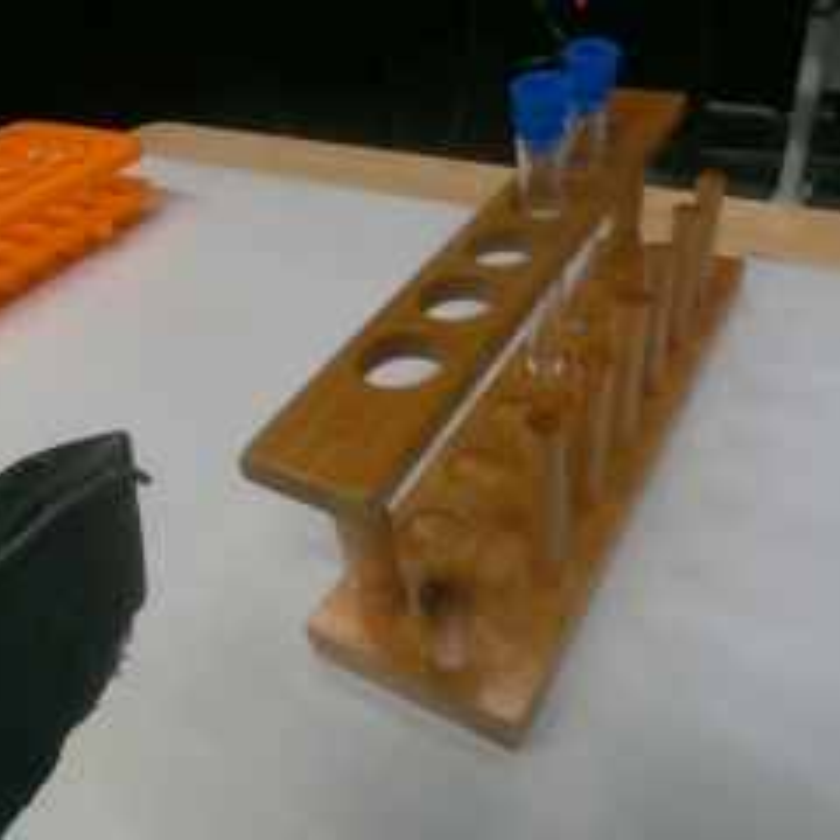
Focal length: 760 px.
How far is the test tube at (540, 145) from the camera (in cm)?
22.2
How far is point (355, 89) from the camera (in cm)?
155.7
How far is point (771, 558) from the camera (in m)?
0.23
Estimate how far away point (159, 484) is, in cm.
29.3
